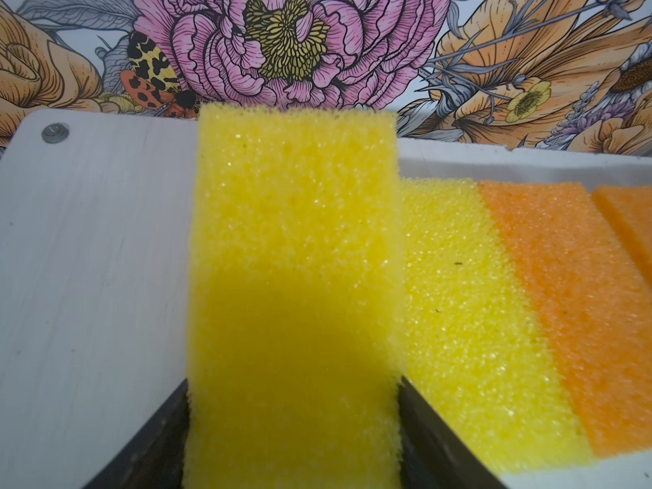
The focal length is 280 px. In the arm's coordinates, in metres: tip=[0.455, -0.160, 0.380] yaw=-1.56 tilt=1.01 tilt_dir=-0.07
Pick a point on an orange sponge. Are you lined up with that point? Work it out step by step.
Orange sponge: pixel (622, 365)
Where the gripper would land if it went straight down: (286, 397)
Gap right in the image ≈ 0.137 m
Gap up in the image ≈ 0.009 m
Image right, in the arm's axes = (cos(yaw), sin(yaw)) = (cos(-1.56), sin(-1.56)) = (0.011, -1.000)
Image up, in the arm's axes = (-sin(yaw), cos(yaw)) = (1.000, 0.011)
Move = gap right × image right + gap up × image up = 0.137 × (0.011, -1.000) + 0.009 × (1.000, 0.011) = (0.011, -0.137) m
Target = tip + move = (0.455, -0.160) + (0.011, -0.137) = (0.466, -0.297) m
Distance to move = √(0.011² + (-0.137)²) = 0.137 m
Lined up (within 0.02 m)? 0.137 ≥ 0.02, so no
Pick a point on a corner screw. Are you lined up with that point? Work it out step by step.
Corner screw: pixel (54, 133)
Where the gripper would land if it went straight down: (286, 397)
Gap right in the image ≈ -0.129 m
Gap up in the image ≈ 0.118 m
Image right, in the arm's axes = (cos(yaw), sin(yaw)) = (cos(-1.56), sin(-1.56)) = (0.011, -1.000)
Image up, in the arm's axes = (-sin(yaw), cos(yaw)) = (1.000, 0.011)
Move = gap right × image right + gap up × image up = -0.129 × (0.011, -1.000) + 0.118 × (1.000, 0.011) = (0.117, 0.130) m
Target = tip + move = (0.455, -0.160) + (0.117, 0.130) = (0.572, -0.030) m
Distance to move = √(0.117² + 0.130²) = 0.175 m
Lined up (within 0.02 m)? 0.175 ≥ 0.02, so no
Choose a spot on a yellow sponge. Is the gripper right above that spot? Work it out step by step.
Yellow sponge: pixel (481, 367)
Where the gripper would land if it went straight down: (286, 397)
Gap right in the image ≈ 0.070 m
Gap up in the image ≈ 0.007 m
Image right, in the arm's axes = (cos(yaw), sin(yaw)) = (cos(-1.56), sin(-1.56)) = (0.011, -1.000)
Image up, in the arm's axes = (-sin(yaw), cos(yaw)) = (1.000, 0.011)
Move = gap right × image right + gap up × image up = 0.070 × (0.011, -1.000) + 0.007 × (1.000, 0.011) = (0.008, -0.070) m
Target = tip + move = (0.455, -0.160) + (0.008, -0.070) = (0.463, -0.230) m
Distance to move = √(0.008² + (-0.070)²) = 0.070 m
Lined up (within 0.02 m)? 0.070 ≥ 0.02, so no
